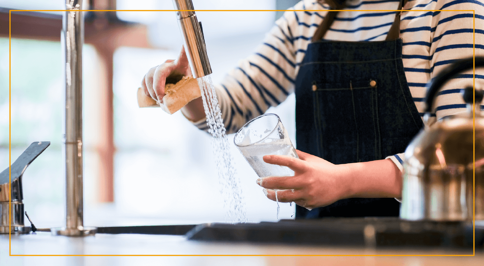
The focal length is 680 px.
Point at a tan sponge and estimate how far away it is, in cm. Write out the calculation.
Position in the image: (173, 95)
Edges: (138, 105), (199, 88)
Apparent size = sqrt((199 - 138)**2 + (105 - 88)**2) = 63 px
Physical size ~ 9.6 cm
Distance from the camera = focal length * physical size / apparent size = 680 * 9.6 / 63 = 103.6 cm
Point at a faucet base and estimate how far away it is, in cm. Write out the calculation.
Position in the image: (74, 231)
Edges: (50, 231), (97, 231)
Apparent size = 97 - 50 = 47 px
Physical size ~ 6.6 cm
Distance from the camera = focal length * physical size / apparent size = 680 * 6.6 / 47 = 95.5 cm
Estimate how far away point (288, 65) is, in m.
1.424
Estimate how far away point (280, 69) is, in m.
1.421
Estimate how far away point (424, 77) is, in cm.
125.3
